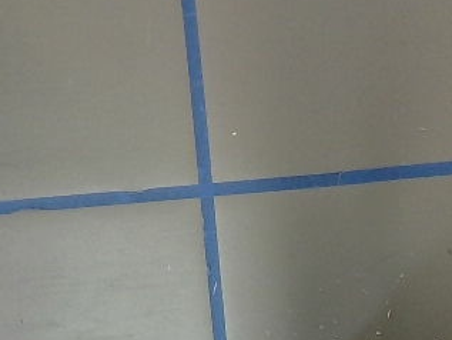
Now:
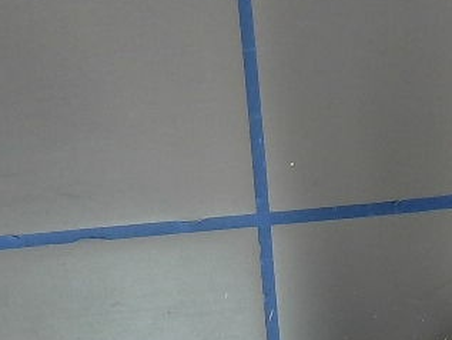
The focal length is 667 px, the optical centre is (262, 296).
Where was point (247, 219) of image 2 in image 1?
[190, 190]
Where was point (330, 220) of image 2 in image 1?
[273, 192]
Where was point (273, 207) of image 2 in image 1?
[215, 178]
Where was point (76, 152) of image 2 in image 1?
[13, 120]
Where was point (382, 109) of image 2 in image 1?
[325, 78]
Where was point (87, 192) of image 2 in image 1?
[25, 161]
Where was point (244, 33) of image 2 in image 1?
out of view
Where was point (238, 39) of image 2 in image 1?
[178, 5]
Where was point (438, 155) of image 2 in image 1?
[381, 126]
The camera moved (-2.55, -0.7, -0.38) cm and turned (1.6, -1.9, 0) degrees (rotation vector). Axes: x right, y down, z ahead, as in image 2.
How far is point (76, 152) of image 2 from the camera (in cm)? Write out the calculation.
In image 1: (13, 120)
Lens distortion: small
Without the rotation = (13, 120) rotated by (-1.6, 1.9, 0) degrees = (40, 142)
Disparity in x = 40 - 76 = -36 px
Pixels from centre = 40 - 262 = -222 px
Depth = (focal length * move right - pixels from centre * move ahead) / disparity = (667 * (-2.55) - (-222) * (-0.38)) / (-36) = (-1700.85 - 84.36) / (-36) = -1785.21 / (-36) = 49.6 cm
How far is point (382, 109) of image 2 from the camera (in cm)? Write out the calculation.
In image 1: (325, 78)
Lens distortion: small
Without the rotation = (325, 78) rotated by (-1.6, 1.9, 0) degrees = (347, 98)
Disparity in x = 347 - 382 = -35 px
Pixels from centre = 347 - 262 = 85 px
Depth = (focal length * move right - pixels from centre * move ahead) / disparity = (667 * (-2.55) - 85 * (-0.38)) / (-35) = (-1700.85 - (-32.3)) / (-35) = -1668.55 / (-35) = 47.7 cm
